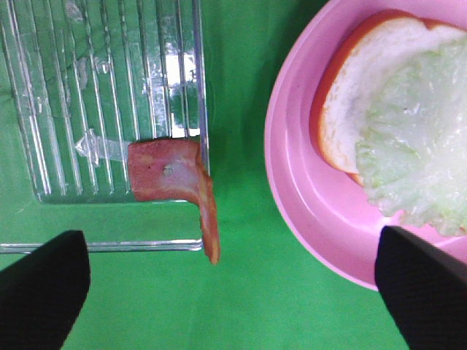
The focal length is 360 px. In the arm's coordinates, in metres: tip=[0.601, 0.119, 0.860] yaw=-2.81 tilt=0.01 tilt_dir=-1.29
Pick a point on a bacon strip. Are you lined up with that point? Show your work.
Bacon strip: at (172, 170)
Going straight down, the gripper lands at: (229, 141)
Offset right in the picture ≈ -0.038 m
Offset up in the picture ≈ -0.021 m
Picture right, in the arm's axes = (cos(yaw), sin(yaw)) = (cos(-2.81), sin(-2.81)) = (-0.946, -0.326)
Picture up, in the arm's axes = (-sin(yaw), cos(yaw)) = (0.326, -0.946)
Move = offset right * picture right + offset up * picture up = -0.038 * (-0.946, -0.326) + (-0.021) * (0.326, -0.946) = (0.029, 0.032) m
New position = tip + move = (0.601, 0.119) + (0.029, 0.032) = (0.630, 0.151) m
Length of the move = sqrt(0.029^2 + 0.032^2) = 0.043 m
Lined up (within 0.02 m)? 0.043 >= 0.02, so no
